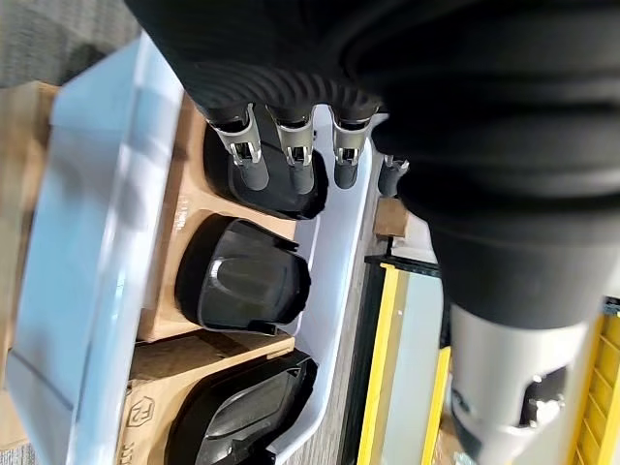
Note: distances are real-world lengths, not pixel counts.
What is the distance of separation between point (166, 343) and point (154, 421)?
7.5 cm

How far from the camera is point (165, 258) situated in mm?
280

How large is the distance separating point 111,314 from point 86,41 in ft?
1.503

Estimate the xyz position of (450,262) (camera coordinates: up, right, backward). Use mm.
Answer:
(-2, 27, -62)

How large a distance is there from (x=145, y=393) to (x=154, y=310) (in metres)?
0.076

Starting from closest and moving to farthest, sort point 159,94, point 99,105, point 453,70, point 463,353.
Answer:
1. point 453,70
2. point 463,353
3. point 159,94
4. point 99,105

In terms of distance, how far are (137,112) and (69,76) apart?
0.372 meters

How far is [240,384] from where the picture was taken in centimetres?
33.9

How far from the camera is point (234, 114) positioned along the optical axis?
11.0cm

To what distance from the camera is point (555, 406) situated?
6.3 centimetres

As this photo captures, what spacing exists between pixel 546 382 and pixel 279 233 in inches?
13.78

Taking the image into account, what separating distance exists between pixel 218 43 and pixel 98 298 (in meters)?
0.188

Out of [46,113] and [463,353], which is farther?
[46,113]

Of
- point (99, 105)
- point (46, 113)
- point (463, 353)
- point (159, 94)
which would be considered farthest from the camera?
point (46, 113)

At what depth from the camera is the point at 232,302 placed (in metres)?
0.337

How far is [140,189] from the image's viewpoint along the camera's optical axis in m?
0.184

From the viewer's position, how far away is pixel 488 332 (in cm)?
6.1

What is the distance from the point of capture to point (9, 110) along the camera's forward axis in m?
0.352

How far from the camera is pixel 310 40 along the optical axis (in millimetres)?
61

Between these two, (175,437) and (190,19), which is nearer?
(190,19)

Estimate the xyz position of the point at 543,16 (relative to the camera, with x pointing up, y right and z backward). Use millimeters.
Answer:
(29, 28, -37)

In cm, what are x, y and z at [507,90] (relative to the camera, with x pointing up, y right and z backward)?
(2.3, 2.8, -4.4)
